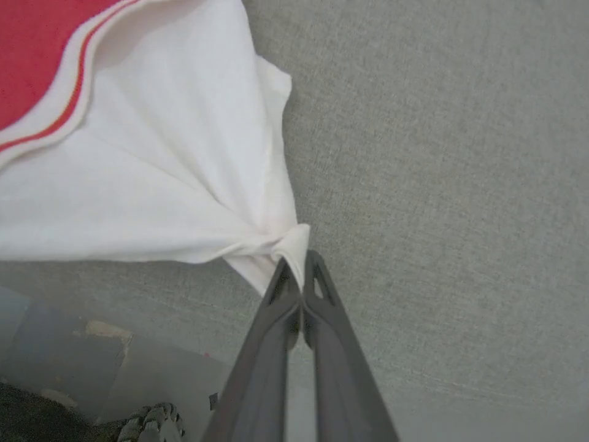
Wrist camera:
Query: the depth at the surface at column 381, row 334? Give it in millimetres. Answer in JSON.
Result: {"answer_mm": 155}
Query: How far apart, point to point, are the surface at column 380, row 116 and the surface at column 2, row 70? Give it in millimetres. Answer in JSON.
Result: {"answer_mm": 164}
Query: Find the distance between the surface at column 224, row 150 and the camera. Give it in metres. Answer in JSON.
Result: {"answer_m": 0.122}
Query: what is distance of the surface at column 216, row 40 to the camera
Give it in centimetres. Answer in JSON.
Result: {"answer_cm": 12.4}
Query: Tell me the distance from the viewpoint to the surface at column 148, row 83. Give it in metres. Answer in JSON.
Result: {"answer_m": 0.122}
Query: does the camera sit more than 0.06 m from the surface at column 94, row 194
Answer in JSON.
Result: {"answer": true}
